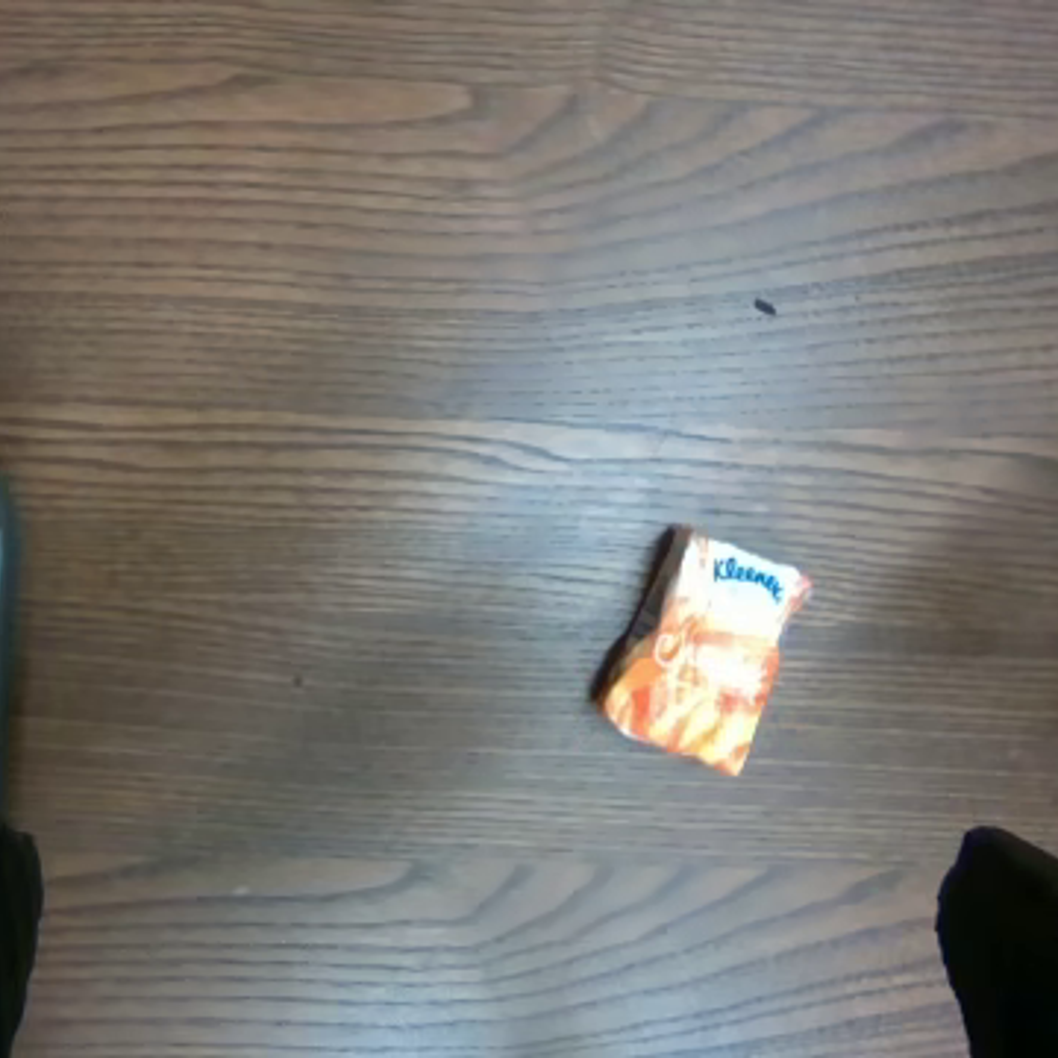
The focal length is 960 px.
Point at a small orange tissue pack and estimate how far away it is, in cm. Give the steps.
Pixel: (697, 656)
Opposite edges: (666, 747), (739, 551)
Span in the image = √((739 - 666)² + (747 - 551)²) = 209 px
True span ≈ 7.2 cm
Depth = focal length × true span / span in the image = 960 × 7.2 / 209 = 33.1 cm
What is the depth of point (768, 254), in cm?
35.4
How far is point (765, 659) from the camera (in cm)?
32.5
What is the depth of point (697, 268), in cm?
35.3
